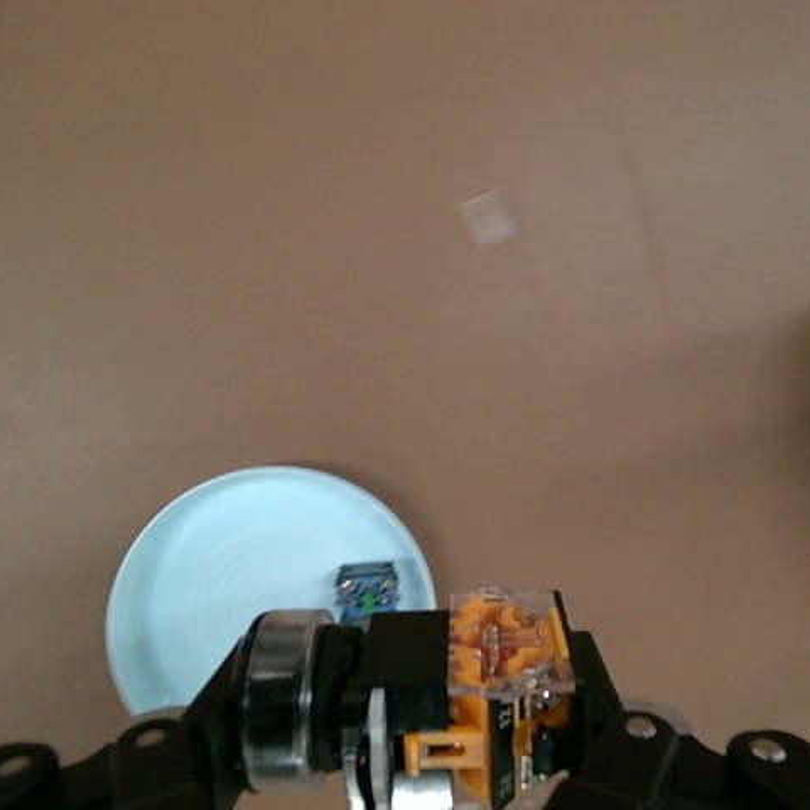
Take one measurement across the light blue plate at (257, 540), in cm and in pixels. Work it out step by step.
Actual span ≈ 17.2 cm
Edge pixels: (106, 628), (394, 515)
Apparent span = sqrt((394 - 106)^2 + (628 - 515)^2) = 309 px
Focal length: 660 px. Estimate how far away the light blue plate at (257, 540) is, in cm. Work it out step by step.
Distance from the camera = focal length * actual span / apparent span = 660 * 17.2 / 309 = 36.7 cm
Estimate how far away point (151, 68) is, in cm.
37.2
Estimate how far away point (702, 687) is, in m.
0.427
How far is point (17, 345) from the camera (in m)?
0.369
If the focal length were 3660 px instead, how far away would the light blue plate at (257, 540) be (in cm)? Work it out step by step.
Distance from the camera = focal length * actual span / apparent span = 3660 * 17.2 / 309 = 203.7 cm
